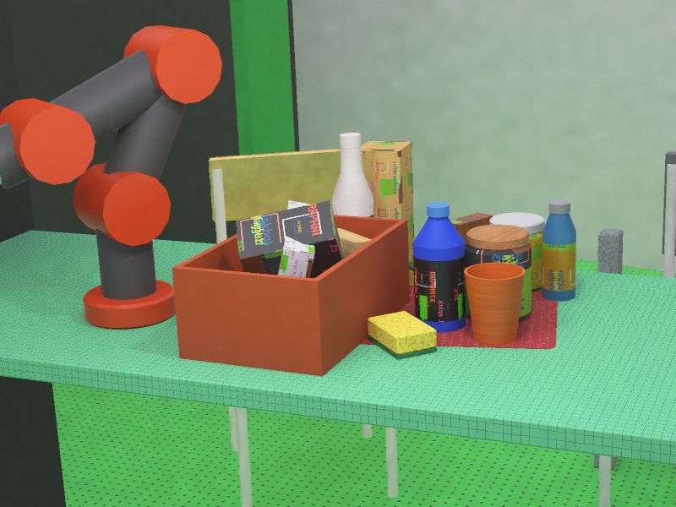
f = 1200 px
Prompt: In three-dimensional space, how far apart are the cup located at (494, 301) and the sponge located at (401, 335) (meters)? Reply in plain English.
Response: approx 0.12 m

Prompt: is the camera less than 0.92 m away from the cup located at (494, 301)
Response: no

Prompt: What distance is point (205, 258) from the camera at (meters)? Reply in plain English.
Response: I'd estimate 1.55 m.

Prompt: How far is point (197, 356) from the bottle located at (558, 253) (meters)? Reply in plain English.
Response: Best guess: 0.52 m.

Prompt: how about the bottle located at (558, 253), is it farther than 0.9 m from the camera
Response: yes

Prompt: From point (253, 297), how far is point (251, 425) (meters)? Reply in plain English.
Response: Around 2.20 m, point to point.

Prompt: Out of point (433, 275) and point (649, 109), which is closer in? Reply in plain English.
Response: It's point (433, 275).

Prompt: Range to the sponge located at (401, 335) (meters)? Reply in plain English.
Response: I'd estimate 1.48 m.

